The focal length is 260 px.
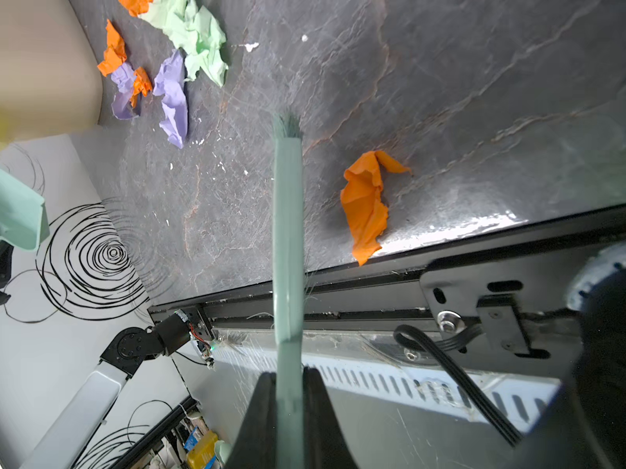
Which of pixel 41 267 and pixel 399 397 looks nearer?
pixel 399 397

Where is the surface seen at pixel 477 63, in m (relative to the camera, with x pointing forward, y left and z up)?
(0.137, -0.080, 0.079)

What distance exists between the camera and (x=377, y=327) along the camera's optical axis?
232 mm

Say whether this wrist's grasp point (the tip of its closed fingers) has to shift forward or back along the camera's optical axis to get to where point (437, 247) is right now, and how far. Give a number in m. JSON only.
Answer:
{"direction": "forward", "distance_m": 0.087}

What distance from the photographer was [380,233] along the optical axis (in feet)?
0.617

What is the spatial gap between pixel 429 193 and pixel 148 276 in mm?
692

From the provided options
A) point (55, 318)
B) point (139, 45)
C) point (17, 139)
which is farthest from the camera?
point (55, 318)

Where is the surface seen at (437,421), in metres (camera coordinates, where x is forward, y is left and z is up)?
(0.227, -0.101, -0.144)

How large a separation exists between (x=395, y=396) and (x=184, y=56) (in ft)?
1.236

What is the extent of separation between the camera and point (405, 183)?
0.178 meters

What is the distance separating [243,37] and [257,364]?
392 mm

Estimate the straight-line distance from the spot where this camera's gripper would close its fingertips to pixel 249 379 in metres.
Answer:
0.405

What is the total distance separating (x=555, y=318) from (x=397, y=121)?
0.433ft

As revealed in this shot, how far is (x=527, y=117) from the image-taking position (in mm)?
134

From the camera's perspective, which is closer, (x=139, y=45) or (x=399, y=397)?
(x=399, y=397)

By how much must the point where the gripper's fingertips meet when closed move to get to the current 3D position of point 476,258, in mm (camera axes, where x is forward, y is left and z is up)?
(68, -104, 37)

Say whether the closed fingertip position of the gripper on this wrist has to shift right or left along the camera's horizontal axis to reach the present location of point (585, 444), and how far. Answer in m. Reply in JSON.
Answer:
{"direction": "right", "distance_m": 0.059}

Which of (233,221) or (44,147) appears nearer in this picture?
(233,221)

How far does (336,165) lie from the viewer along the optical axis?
0.666 feet

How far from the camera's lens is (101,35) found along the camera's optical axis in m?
0.355

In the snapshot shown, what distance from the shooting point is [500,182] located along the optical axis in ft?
0.489

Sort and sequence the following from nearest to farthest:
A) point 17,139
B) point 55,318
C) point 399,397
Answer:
1. point 399,397
2. point 17,139
3. point 55,318

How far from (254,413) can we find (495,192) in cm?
15.5

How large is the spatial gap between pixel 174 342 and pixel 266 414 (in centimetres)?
51.0

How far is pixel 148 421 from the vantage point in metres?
0.696

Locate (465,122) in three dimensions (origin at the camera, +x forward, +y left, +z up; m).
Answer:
(0.149, -0.080, 0.056)

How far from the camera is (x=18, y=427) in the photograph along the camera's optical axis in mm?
528
